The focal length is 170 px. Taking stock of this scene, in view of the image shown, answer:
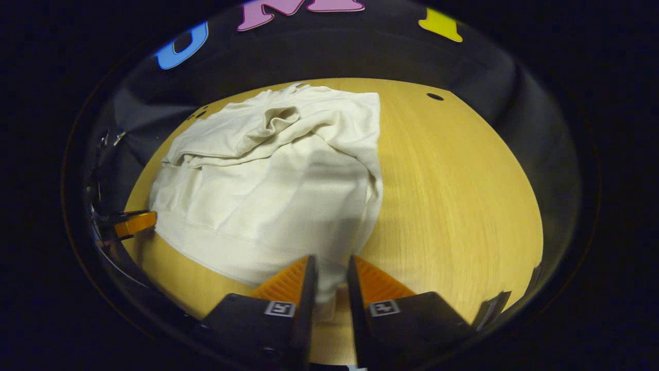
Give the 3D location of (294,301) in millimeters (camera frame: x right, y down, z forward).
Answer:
(-20, 71, 72)

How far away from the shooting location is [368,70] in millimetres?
417

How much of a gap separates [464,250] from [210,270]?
1.002ft

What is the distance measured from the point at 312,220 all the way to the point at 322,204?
0.022 meters

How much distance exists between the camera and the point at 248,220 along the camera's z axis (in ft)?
0.566

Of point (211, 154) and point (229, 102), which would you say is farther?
point (229, 102)

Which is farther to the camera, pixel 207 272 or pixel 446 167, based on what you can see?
pixel 446 167

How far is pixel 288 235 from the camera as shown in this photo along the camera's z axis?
0.521 ft

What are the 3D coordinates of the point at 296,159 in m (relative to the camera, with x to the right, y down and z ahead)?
(-0.047, -0.047, 0.224)

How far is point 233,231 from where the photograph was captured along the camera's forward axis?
0.165m

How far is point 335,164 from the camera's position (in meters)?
0.208

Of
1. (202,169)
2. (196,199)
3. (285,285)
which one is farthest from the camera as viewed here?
(202,169)

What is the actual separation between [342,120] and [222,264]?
0.287 metres

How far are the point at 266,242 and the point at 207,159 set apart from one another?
0.719ft

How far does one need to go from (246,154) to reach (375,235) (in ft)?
0.738

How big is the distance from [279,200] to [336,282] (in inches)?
4.63

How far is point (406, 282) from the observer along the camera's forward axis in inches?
4.99

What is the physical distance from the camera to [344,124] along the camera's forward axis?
24.6cm

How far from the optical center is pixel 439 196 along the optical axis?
17.9 centimetres

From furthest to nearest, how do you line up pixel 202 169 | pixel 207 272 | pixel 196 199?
pixel 202 169 > pixel 196 199 > pixel 207 272

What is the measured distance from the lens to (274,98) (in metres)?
0.385

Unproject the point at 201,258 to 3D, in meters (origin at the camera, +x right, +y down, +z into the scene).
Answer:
(-0.161, 0.097, 0.144)
